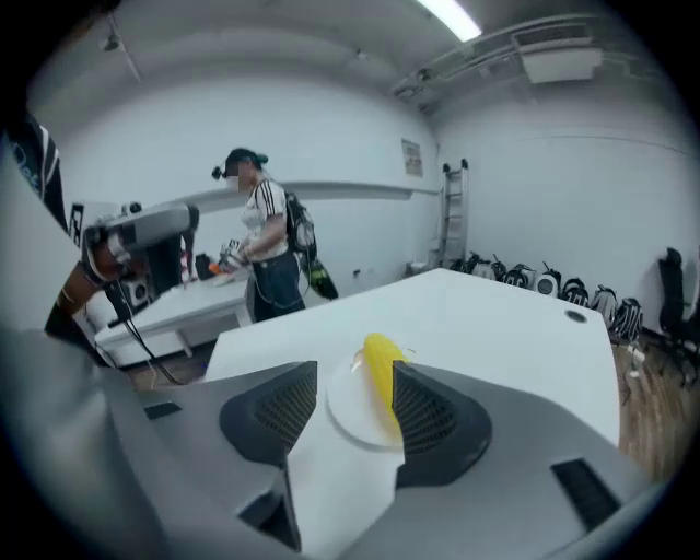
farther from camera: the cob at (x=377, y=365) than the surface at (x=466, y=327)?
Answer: No.
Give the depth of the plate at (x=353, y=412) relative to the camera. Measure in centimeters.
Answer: Looks like 16.9cm.
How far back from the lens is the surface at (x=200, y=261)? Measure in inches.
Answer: It's roughly 40.9in from the lens.
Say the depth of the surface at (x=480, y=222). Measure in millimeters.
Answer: Around 2091mm.
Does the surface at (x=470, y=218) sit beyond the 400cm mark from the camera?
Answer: No.
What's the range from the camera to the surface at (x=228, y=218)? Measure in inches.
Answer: I'd estimate 50.0in.
